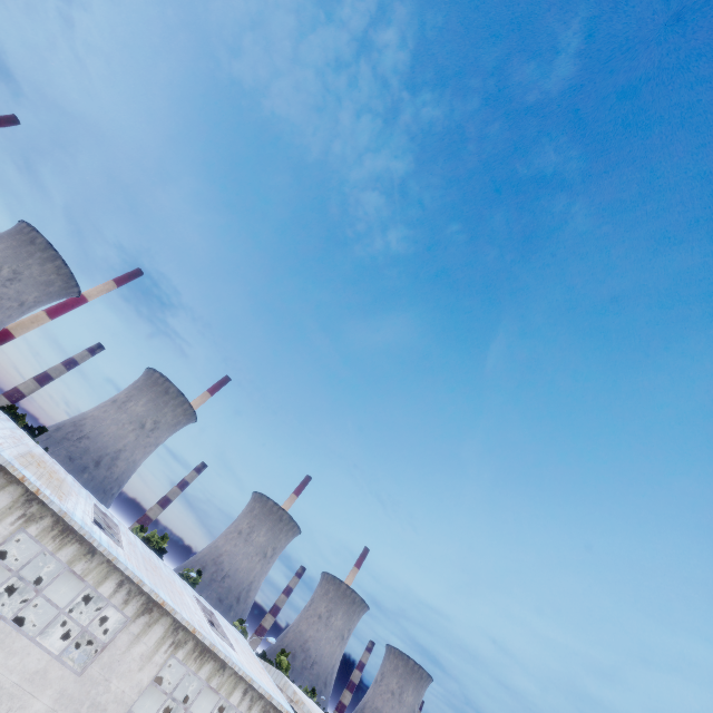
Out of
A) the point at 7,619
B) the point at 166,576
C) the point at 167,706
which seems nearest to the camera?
the point at 7,619

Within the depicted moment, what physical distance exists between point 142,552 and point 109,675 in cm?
618

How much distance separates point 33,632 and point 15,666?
55.2 feet

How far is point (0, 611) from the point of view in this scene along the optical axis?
2288 centimetres

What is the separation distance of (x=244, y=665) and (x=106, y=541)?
9163mm

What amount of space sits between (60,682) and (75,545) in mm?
4528

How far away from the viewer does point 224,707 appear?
19.5m

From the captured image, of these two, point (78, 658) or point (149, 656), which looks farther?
point (78, 658)

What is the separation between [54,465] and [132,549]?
6.25 metres

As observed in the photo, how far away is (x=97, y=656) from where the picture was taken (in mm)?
13609

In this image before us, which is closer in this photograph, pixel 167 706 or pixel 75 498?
pixel 75 498

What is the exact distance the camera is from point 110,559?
1407 centimetres

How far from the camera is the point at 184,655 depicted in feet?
50.3

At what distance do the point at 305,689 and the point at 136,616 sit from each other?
69080 mm

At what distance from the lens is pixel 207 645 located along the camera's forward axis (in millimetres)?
15602

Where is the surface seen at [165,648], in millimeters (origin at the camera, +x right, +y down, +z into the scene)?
(-8010, 12260, 14945)

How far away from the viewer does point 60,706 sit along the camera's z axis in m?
12.7

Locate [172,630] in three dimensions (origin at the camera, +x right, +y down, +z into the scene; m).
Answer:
(-7.87, 11.68, 15.22)

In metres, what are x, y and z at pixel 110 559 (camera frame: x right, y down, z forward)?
(-9.70, 8.02, 14.07)

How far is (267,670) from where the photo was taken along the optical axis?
129ft

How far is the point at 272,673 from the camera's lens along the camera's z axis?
127 ft

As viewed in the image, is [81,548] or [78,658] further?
[78,658]

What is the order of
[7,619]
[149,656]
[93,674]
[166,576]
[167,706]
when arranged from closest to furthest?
1. [7,619]
2. [93,674]
3. [149,656]
4. [166,576]
5. [167,706]
